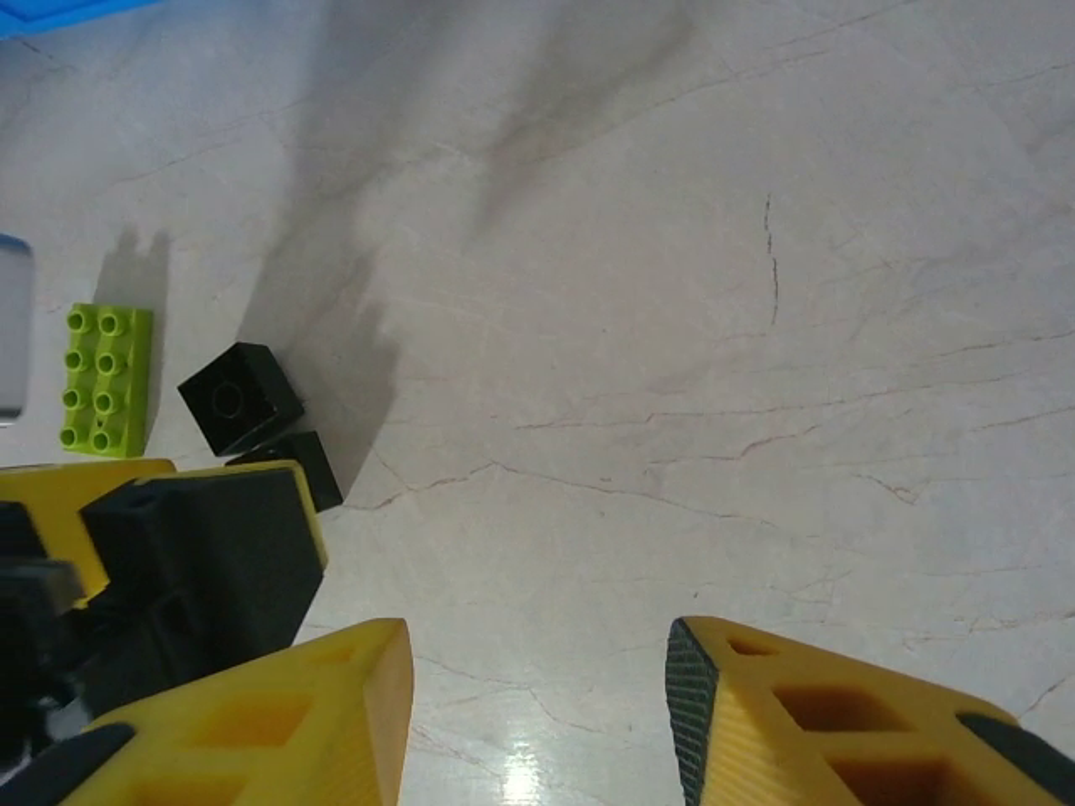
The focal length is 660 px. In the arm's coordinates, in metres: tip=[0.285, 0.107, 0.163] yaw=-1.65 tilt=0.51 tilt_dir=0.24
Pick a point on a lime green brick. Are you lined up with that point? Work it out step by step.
Lime green brick: at (106, 395)
Spot straight below the gripper: (610, 509)
Error right in the picture ≈ -0.202 m
Error up in the picture ≈ 0.045 m
Picture right, in the arm's axes = (cos(yaw), sin(yaw)) = (cos(-1.65), sin(-1.65)) = (-0.079, -0.997)
Picture up, in the arm's axes = (-sin(yaw), cos(yaw)) = (0.997, -0.079)
Move = error right * picture right + error up * picture up = -0.202 * (-0.079, -0.997) + 0.045 * (0.997, -0.079) = (0.061, 0.198) m
New position = tip + move = (0.285, 0.107) + (0.061, 0.198) = (0.346, 0.305) m
Distance to move = sqrt(0.061^2 + 0.198^2) = 0.207 m
Lined up (within 0.02 m)? 0.207 >= 0.02, so no
